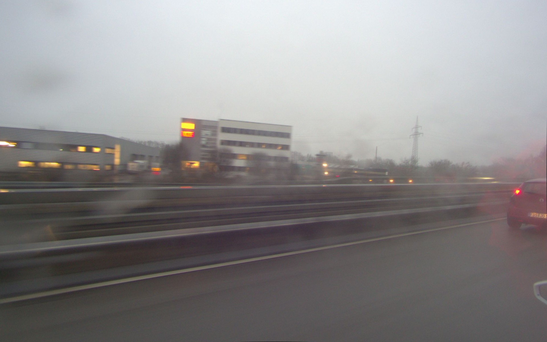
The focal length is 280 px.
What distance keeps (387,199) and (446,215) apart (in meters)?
2.57

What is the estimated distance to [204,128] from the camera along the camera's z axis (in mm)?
78541

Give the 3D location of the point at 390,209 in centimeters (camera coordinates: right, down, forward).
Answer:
(359, 108, 875)

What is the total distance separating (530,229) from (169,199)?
8.01 m

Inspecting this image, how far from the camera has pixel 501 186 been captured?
7.03 meters

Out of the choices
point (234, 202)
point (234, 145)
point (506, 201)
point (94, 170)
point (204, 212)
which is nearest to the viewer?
point (204, 212)

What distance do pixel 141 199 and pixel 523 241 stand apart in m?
8.36

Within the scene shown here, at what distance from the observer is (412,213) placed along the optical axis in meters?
8.94

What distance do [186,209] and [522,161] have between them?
778 cm

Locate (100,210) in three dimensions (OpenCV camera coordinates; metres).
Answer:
(-3.19, 0.65, 5.11)

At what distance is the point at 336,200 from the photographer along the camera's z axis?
7430 mm

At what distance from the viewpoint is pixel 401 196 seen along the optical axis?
30.7 ft

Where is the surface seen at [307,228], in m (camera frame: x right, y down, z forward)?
(0.78, 1.28, 6.78)

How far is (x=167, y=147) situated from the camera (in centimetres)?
4373

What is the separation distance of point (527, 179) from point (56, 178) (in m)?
27.0

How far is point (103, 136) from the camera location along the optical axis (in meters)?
61.8

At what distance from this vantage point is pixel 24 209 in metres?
4.40

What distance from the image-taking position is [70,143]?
60.1 m

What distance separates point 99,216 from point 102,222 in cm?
16

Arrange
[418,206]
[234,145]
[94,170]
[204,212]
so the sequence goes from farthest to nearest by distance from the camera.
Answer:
[234,145]
[94,170]
[418,206]
[204,212]

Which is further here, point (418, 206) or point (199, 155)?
point (199, 155)

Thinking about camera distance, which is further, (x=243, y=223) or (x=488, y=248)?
(x=488, y=248)

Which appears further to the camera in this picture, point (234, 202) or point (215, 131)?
point (215, 131)
